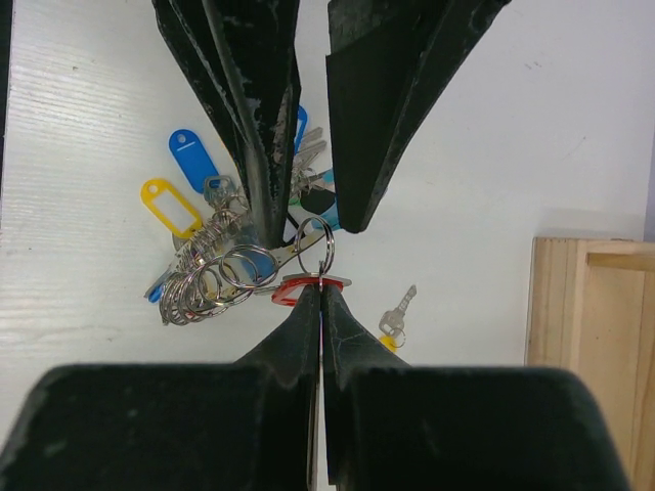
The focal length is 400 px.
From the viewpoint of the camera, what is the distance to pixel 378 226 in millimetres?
354

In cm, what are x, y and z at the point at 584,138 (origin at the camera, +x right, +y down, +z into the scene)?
(30.7, -12.9, 47.2)

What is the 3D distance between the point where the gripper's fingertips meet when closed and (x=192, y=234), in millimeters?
166

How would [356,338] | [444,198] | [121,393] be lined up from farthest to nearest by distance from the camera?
[444,198] > [356,338] > [121,393]

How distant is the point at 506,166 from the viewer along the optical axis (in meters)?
0.418

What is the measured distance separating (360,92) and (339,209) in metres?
0.043

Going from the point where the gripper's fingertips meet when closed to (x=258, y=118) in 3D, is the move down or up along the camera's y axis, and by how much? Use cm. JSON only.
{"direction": "up", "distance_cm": 4.5}

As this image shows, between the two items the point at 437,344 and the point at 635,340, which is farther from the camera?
the point at 635,340

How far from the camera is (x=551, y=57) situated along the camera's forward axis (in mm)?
439

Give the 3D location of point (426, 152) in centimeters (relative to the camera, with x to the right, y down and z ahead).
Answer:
(9.2, -8.8, 37.2)

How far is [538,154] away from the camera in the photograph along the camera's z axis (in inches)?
17.28

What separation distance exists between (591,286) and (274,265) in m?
0.408

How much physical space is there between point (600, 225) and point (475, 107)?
9.58 inches

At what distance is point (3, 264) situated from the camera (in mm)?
242

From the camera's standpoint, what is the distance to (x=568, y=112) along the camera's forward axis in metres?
0.457

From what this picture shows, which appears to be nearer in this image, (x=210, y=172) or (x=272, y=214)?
(x=272, y=214)

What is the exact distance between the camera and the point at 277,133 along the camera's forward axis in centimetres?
9.4

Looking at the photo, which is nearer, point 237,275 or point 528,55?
point 237,275

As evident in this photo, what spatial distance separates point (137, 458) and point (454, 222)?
39.1 centimetres

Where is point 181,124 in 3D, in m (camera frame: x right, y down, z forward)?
(-0.103, -0.087, 0.280)

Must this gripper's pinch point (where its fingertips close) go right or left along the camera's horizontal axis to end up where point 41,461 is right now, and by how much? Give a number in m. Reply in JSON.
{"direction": "left", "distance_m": 0.020}

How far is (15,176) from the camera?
0.793ft

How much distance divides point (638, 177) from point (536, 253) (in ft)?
0.733

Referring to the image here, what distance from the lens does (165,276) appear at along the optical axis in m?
0.280

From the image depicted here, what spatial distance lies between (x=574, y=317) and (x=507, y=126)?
20.7 cm

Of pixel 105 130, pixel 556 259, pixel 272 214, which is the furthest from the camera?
pixel 556 259

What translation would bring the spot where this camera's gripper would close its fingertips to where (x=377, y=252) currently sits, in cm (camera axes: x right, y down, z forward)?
(4.6, -1.2, 20.6)
